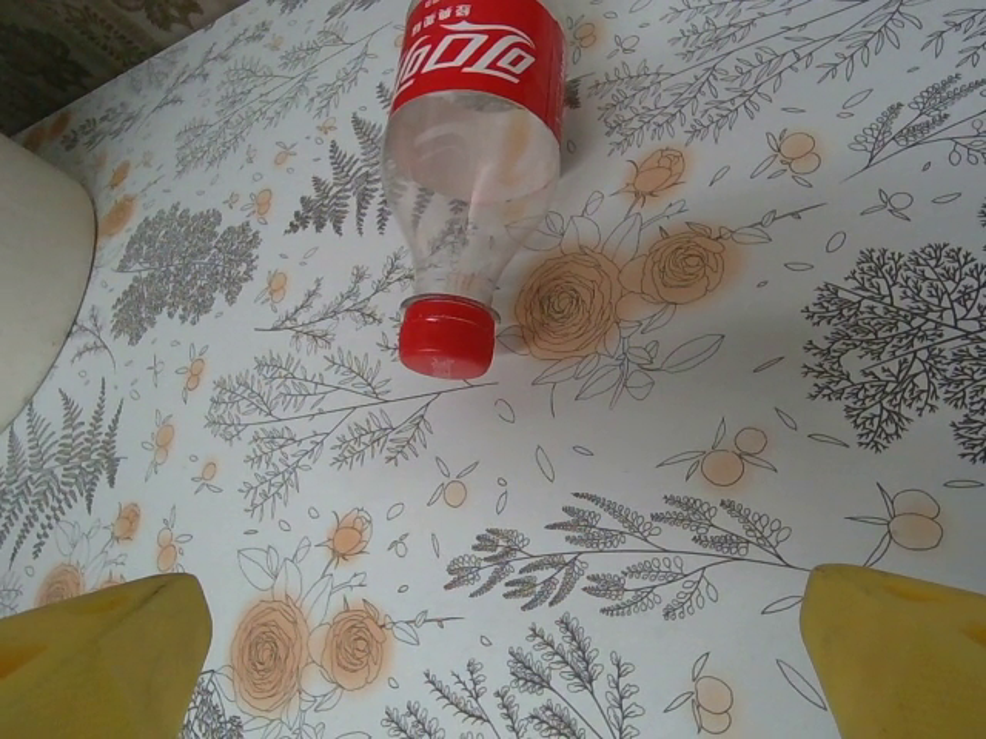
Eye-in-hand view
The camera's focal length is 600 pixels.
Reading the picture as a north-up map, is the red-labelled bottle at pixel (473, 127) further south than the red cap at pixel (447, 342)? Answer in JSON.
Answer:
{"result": "no"}
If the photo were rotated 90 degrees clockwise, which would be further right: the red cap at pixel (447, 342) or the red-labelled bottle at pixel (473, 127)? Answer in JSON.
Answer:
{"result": "the red-labelled bottle"}
